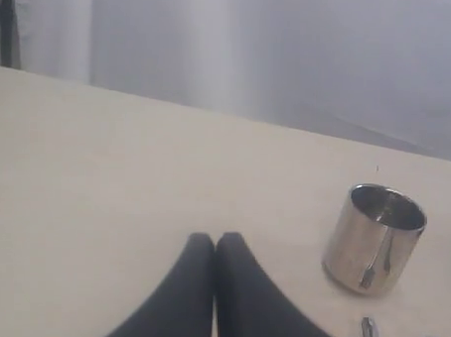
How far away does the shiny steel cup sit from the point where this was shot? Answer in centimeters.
39.9
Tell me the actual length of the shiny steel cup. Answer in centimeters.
10.0
